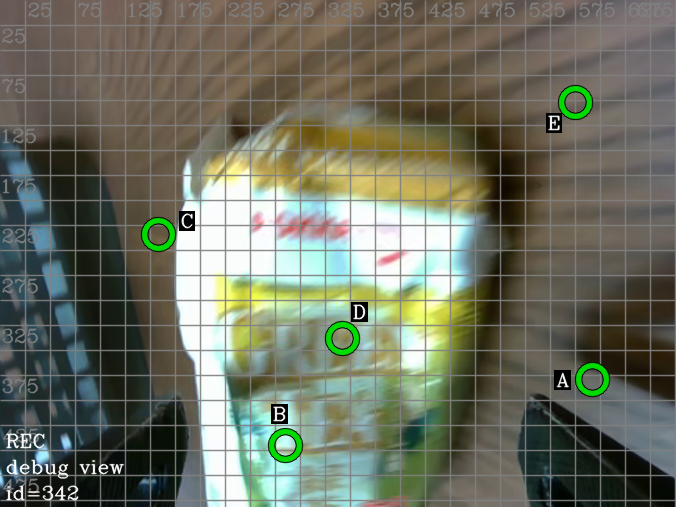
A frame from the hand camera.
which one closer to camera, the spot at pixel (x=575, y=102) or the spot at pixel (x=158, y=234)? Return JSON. {"value": "spot at pixel (x=575, y=102)"}
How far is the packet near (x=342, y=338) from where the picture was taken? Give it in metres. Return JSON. {"value_m": 0.104}
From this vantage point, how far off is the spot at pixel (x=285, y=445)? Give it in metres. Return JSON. {"value_m": 0.112}
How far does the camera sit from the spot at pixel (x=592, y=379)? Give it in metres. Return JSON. {"value_m": 0.101}
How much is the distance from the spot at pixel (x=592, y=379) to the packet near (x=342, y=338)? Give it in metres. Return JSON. {"value_m": 0.057}
